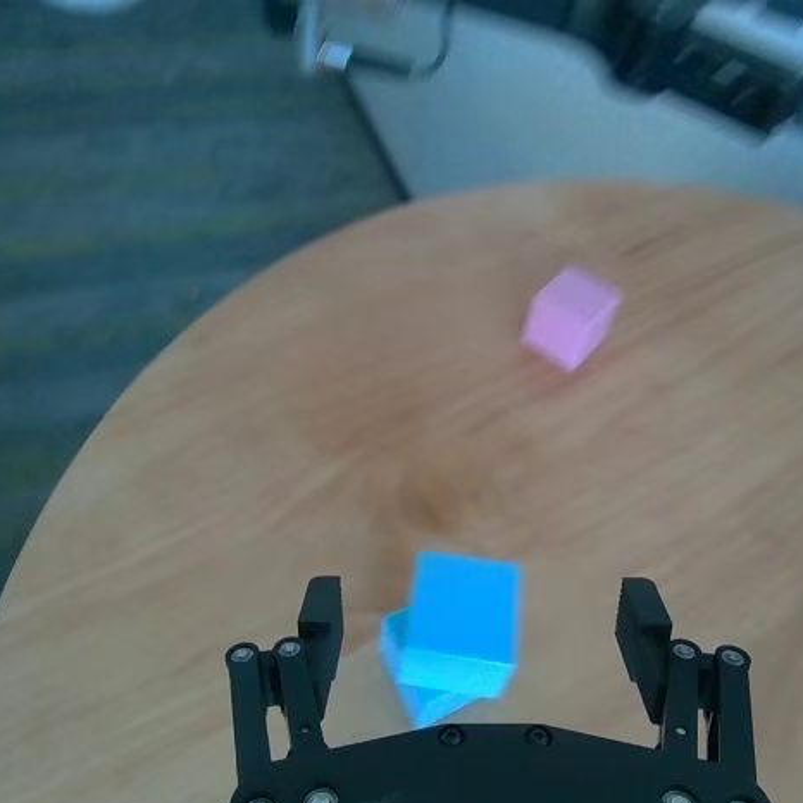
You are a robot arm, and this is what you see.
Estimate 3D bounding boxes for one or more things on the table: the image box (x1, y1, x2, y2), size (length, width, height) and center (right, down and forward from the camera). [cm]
1. pink cube: [520, 267, 622, 370]; [3.5, 3.5, 3.1]; [8.2, -3.7, 32.4] cm

